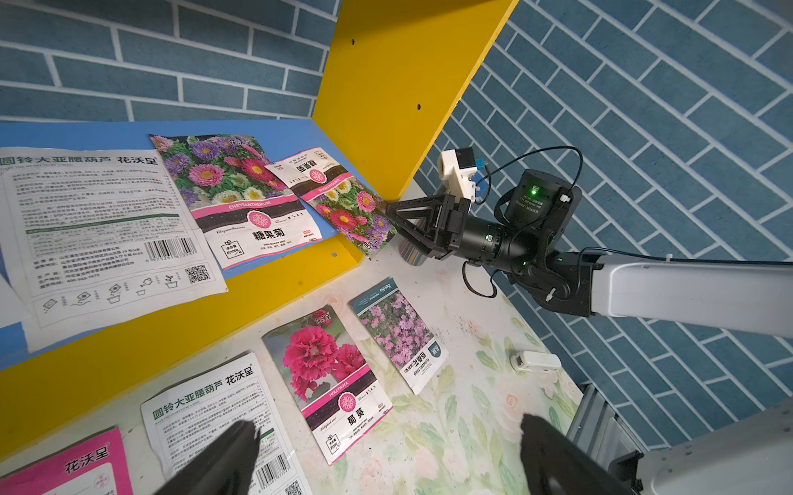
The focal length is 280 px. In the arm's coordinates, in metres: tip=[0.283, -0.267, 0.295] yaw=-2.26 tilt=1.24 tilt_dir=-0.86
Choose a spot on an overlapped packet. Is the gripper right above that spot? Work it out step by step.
Overlapped packet: pixel (252, 201)
Going straight down, the gripper lands at: (261, 493)
Offset right in the picture ~ -0.096 m
Offset up in the picture ~ 0.223 m
Picture right, in the arm's axes = (cos(yaw), sin(yaw)) = (cos(-2.26), sin(-2.26)) = (-0.636, -0.772)
Picture up, in the arm's axes = (-sin(yaw), cos(yaw)) = (0.772, -0.636)
Move = offset right * picture right + offset up * picture up = -0.096 * (-0.636, -0.772) + 0.223 * (0.772, -0.636) = (0.233, -0.068) m
Goal = tip + move = (0.283, -0.267) + (0.233, -0.068) = (0.516, -0.335) m
Distance to move = sqrt(0.233**2 + (-0.068)**2) = 0.243 m
Lined up (within 0.02 m)? 0.243 >= 0.02, so no
